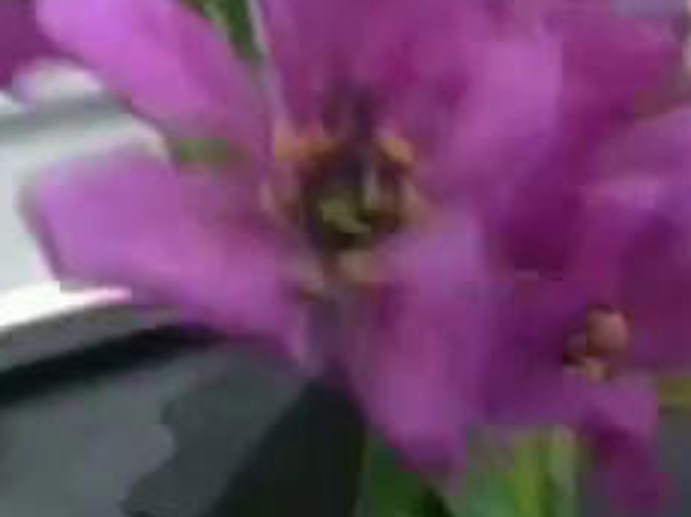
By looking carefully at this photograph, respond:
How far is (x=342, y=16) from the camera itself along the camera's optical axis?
88 millimetres

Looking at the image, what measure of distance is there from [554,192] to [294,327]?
0.027 metres

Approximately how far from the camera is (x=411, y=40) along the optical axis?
0.089 m

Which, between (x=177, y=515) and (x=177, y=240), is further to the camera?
(x=177, y=240)

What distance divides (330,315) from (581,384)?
2.7 cm

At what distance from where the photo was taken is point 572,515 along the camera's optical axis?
0.342 meters

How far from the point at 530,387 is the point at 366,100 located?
0.034 metres

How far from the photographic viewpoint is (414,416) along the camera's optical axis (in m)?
0.091

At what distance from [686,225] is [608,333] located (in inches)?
0.53

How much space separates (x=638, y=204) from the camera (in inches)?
3.57

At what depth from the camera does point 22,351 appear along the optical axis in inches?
15.01

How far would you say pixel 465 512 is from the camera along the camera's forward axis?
0.323m

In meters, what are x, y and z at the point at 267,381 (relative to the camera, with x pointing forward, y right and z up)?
(0.084, -0.006, -0.010)

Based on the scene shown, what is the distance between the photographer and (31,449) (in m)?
0.376

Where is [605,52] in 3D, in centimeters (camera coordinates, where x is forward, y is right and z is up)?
(9.2, 2.6, 2.0)

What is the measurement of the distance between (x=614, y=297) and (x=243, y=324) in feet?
0.119

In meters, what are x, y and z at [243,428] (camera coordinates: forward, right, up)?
(0.074, -0.007, -0.012)

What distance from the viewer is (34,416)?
1.260 ft

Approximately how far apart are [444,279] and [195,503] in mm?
34
